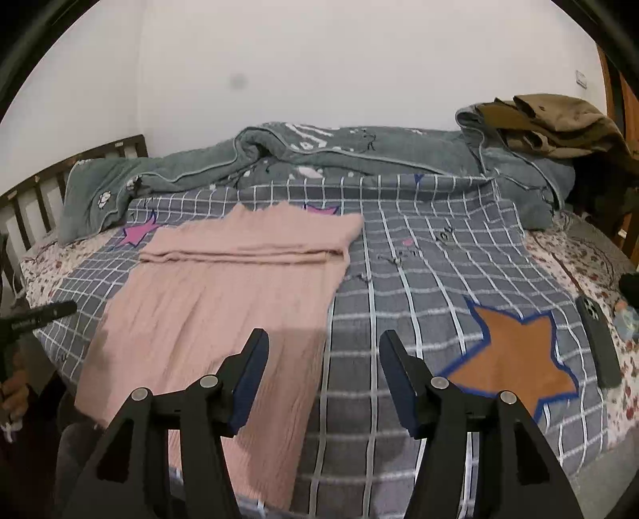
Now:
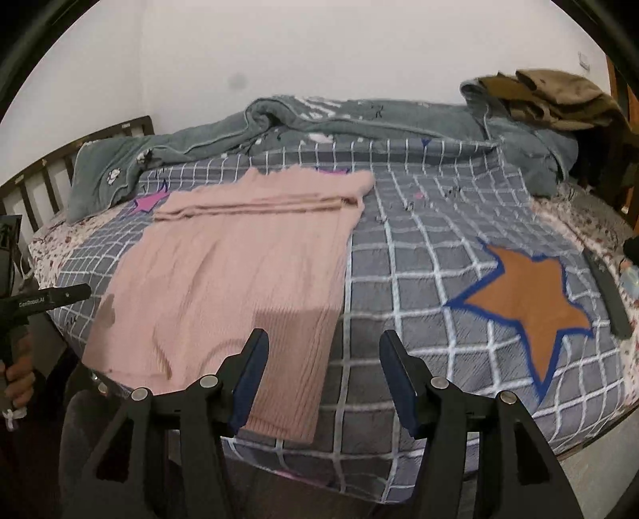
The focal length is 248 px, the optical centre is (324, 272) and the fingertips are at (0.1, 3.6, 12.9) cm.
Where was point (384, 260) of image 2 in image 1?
[365, 333]
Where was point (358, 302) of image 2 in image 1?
[336, 381]
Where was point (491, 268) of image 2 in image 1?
[476, 340]
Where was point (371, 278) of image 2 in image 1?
[350, 354]
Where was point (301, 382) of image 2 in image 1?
[281, 451]
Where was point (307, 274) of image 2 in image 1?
[288, 346]
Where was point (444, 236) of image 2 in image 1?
[431, 299]
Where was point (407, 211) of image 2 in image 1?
[395, 265]
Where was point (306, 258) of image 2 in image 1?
[287, 325]
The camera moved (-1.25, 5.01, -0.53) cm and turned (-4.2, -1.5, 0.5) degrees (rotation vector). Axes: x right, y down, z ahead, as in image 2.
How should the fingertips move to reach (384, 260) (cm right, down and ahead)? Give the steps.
Match in image 1: (365, 333)
Lens distortion: small
Corrected for the turn = (365, 333) rotated by (4.2, 1.5, -0.5) degrees = (371, 314)
Shift in y = 314 - 260 = 54 px
Pixels from centre = 314 - 272 = 42 px
Depth = (focal length × move down - pixels from centre × move ahead) / shift = (248 × 5.01 - 42 × (-0.53)) / 54 = (1242.48 - (-22.26)) / 54 = 1264.74 / 54 = 23.4 cm
Right of the camera = (x - centre x) × depth / focal length = (384 - 324) × 23.4 / 248 = 5.7 cm
Down from the camera = (y - centre y) × depth / focal length = (260 - 272) × 23.4 / 248 = -1.1 cm
Offset = (right, down, depth) - fingertips = (5.7, -1.1, 23.4) - (0.1, 3.6, 12.9) = (5.6, -4.7, 10.5) cm
If I closed now, would that point be between the fingertips? no
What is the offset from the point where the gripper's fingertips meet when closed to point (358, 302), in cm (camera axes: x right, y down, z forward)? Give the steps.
Match in image 1: (336, 381)
Lens distortion: too large to triangulate
Depth ≈ 20.4 cm
Right of the camera = (x - centre x) × depth / focal length = (358 - 324) × 20.4 / 248 = 2.8 cm
Down from the camera = (y - centre y) × depth / focal length = (302 - 272) × 20.4 / 248 = 2.5 cm
Offset = (right, down, depth) - fingertips = (2.8, 2.5, 20.4) - (0.1, 3.6, 12.9) = (2.7, -1.1, 7.5) cm
If I closed now, would that point be between the fingertips? no
